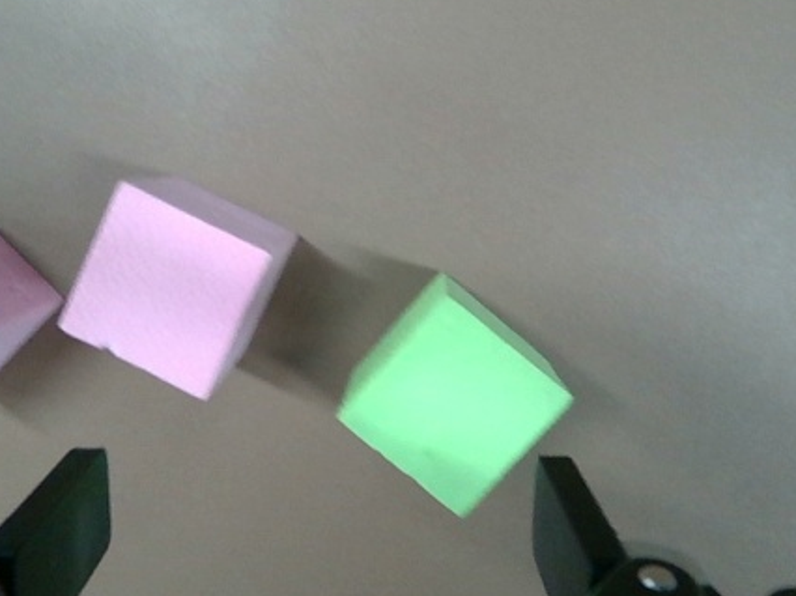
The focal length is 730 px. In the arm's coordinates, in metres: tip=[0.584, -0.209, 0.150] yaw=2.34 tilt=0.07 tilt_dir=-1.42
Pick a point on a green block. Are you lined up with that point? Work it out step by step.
Green block: pixel (453, 393)
Spot straight below the gripper: (360, 368)
Gap right in the picture ≈ 0.035 m
Gap up in the picture ≈ -0.004 m
Picture right, in the arm's axes = (cos(yaw), sin(yaw)) = (cos(2.34), sin(2.34)) = (-0.696, 0.718)
Picture up, in the arm's axes = (-sin(yaw), cos(yaw)) = (-0.718, -0.696)
Move = gap right · picture right + gap up · picture up = 0.035 · (-0.696, 0.718) + (-0.004) · (-0.718, -0.696) = (-0.021, 0.028) m
Target = tip + move = (0.584, -0.209) + (-0.021, 0.028) = (0.563, -0.181) m
Distance to move = √((-0.021)² + 0.028²) = 0.035 m
Lined up (within 0.02 m)? 0.035 ≥ 0.02, so no
